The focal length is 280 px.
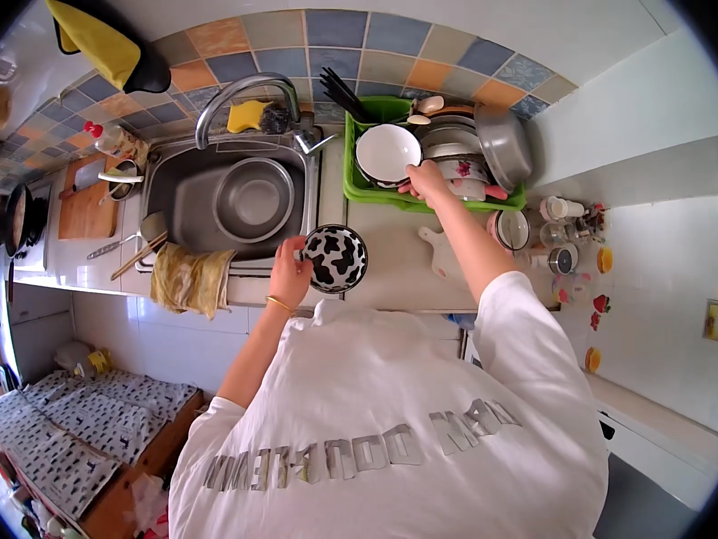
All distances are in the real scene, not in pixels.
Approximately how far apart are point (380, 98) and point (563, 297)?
708 mm

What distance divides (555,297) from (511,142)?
19.66 inches

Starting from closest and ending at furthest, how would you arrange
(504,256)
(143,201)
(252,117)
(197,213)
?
(504,256) < (252,117) < (143,201) < (197,213)

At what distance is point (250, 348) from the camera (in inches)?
15.01

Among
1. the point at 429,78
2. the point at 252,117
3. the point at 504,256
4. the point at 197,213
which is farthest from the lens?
the point at 197,213

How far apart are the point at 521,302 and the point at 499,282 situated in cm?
4.5

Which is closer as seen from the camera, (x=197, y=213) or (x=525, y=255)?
(x=525, y=255)

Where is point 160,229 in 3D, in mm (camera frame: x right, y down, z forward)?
(-561, -117, 631)

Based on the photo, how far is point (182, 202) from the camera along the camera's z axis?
0.77 m

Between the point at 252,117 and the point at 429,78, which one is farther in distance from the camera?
the point at 252,117

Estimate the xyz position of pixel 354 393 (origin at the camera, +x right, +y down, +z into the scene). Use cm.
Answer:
(-0.4, 12.1, 25.0)

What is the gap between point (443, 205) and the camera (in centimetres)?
41.7

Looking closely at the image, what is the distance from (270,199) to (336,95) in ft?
1.52

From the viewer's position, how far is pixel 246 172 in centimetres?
80.0

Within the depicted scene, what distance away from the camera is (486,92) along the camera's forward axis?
454 millimetres

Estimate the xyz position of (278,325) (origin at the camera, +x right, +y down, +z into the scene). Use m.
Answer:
(-0.126, 0.088, 0.416)

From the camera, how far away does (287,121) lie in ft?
1.71

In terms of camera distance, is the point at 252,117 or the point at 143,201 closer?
the point at 252,117

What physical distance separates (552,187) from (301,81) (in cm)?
67.0

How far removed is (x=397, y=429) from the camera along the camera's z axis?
0.678 feet

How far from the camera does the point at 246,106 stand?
51.4 centimetres

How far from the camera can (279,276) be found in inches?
17.46

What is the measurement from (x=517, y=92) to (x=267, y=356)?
0.70 metres
